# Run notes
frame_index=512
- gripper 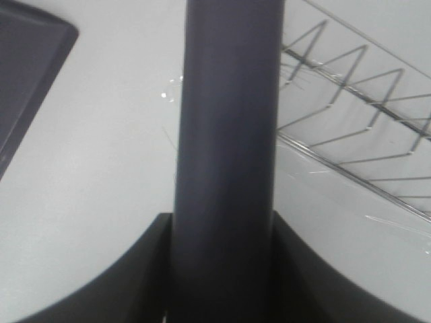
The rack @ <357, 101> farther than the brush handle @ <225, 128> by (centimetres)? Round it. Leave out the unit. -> 26
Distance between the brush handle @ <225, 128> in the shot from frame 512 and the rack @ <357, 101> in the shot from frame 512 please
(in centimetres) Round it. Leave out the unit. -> 30
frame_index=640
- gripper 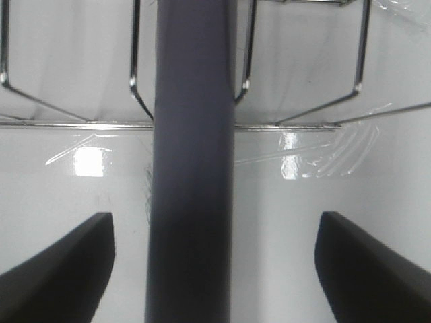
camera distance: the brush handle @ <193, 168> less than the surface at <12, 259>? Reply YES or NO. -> YES
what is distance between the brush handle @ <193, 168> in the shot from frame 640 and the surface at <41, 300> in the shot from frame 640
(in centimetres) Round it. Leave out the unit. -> 5
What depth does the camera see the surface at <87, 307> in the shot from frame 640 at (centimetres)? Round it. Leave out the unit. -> 10
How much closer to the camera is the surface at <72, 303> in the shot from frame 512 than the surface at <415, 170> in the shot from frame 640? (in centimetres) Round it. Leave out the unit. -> 15
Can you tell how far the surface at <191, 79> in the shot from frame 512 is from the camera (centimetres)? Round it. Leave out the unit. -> 9
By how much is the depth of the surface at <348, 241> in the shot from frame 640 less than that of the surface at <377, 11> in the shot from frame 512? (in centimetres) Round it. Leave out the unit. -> 25
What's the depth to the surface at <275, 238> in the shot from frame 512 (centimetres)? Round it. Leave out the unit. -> 10
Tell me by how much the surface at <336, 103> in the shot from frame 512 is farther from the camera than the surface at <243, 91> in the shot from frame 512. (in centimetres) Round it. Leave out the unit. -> 26
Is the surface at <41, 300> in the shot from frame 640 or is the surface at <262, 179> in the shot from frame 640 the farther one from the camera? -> surface at <262, 179> in the shot from frame 640
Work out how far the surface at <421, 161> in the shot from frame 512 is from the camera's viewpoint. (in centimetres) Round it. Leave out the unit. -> 36
